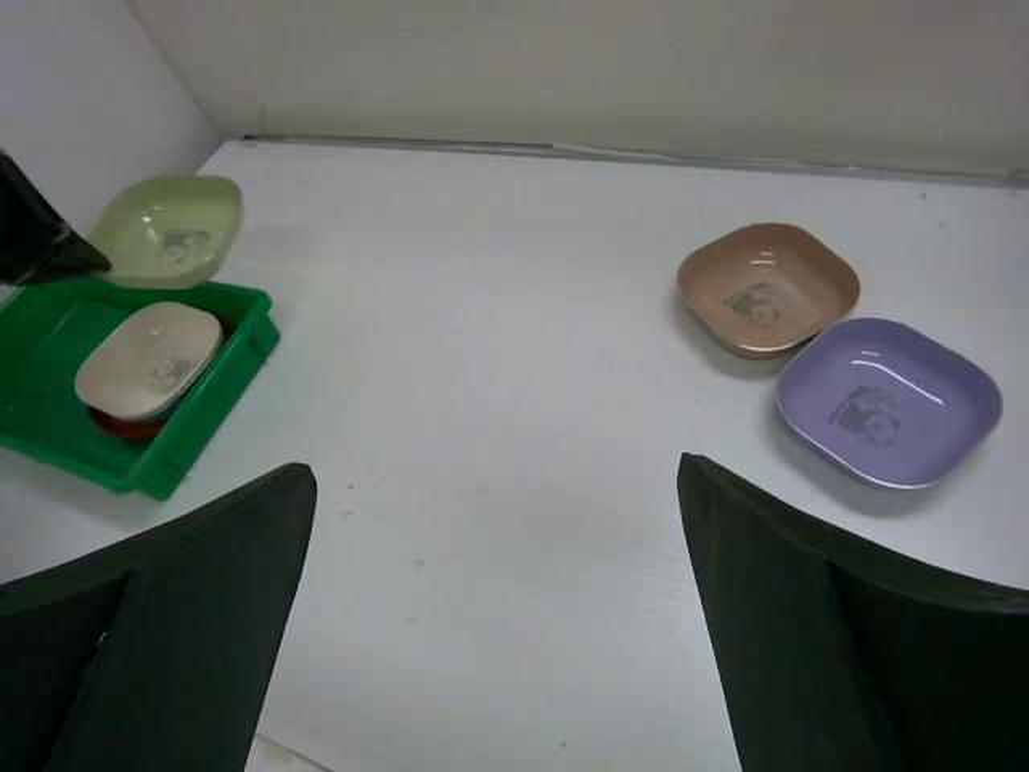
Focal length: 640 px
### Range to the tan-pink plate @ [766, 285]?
622 mm

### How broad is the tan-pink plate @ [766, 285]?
135 mm

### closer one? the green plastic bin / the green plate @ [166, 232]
the green plate

